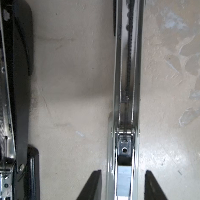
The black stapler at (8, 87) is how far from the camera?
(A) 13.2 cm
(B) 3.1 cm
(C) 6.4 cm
(A) 13.2 cm

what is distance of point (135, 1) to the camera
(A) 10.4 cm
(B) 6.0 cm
(A) 10.4 cm

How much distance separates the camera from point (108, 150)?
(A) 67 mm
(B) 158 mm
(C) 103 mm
(B) 158 mm

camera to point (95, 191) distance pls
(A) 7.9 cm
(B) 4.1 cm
(A) 7.9 cm

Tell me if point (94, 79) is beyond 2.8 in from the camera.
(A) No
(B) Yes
(B) Yes

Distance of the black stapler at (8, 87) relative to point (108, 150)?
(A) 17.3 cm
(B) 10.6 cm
(B) 10.6 cm

